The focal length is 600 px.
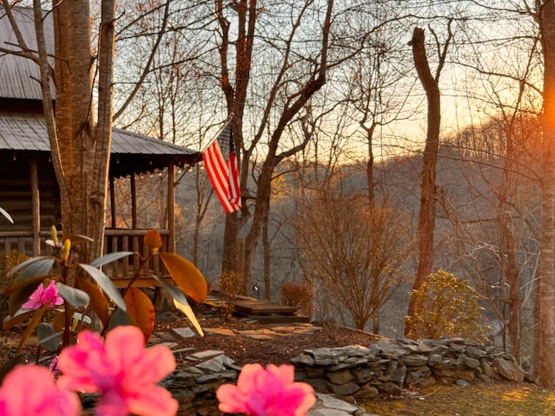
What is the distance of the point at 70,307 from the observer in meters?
0.96

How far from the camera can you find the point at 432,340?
23.5 feet

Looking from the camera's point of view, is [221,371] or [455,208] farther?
[455,208]

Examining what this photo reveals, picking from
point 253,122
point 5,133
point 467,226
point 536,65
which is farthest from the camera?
point 467,226

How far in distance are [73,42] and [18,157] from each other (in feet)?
24.3

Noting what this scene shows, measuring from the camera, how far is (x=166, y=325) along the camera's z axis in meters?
8.35

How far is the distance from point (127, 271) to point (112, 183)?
2.50 meters

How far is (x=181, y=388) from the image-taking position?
4.83 metres

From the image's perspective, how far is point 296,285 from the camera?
11.2m

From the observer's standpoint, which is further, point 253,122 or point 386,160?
point 386,160

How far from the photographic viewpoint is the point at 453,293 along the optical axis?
8617 millimetres

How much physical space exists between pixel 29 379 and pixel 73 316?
3.02ft

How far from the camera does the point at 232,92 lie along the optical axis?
13.3 metres

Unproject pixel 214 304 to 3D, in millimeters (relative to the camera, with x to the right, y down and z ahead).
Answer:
(-1050, 1589, 9641)

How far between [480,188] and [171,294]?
83.7 feet

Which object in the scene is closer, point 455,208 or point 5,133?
point 5,133

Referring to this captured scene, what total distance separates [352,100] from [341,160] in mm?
4769

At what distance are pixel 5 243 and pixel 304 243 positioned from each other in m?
5.19

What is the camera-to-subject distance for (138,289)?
101cm

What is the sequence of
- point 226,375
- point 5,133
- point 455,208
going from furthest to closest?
point 455,208, point 5,133, point 226,375

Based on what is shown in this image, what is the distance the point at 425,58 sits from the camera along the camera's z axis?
10906 millimetres

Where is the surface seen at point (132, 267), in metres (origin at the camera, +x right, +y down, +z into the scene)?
(-2.56, 1.04, 10.21)

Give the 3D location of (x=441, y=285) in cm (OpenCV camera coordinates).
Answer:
(225, 110, 858)
